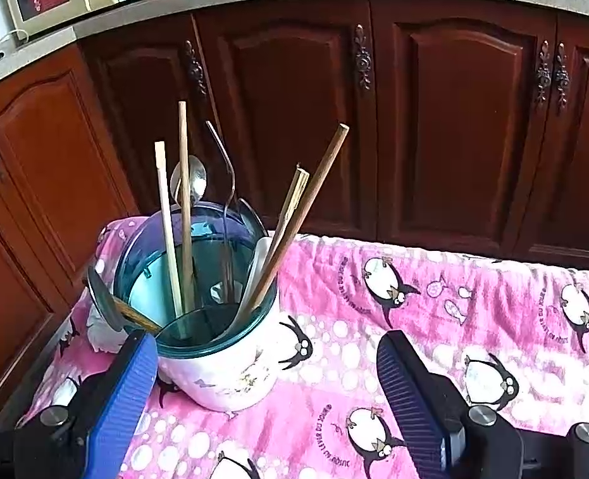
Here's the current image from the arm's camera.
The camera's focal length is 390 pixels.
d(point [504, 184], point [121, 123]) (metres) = 1.070
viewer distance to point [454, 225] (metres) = 0.982
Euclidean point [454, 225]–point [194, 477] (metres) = 0.906
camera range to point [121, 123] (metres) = 1.051
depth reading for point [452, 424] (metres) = 0.074
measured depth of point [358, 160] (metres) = 0.940
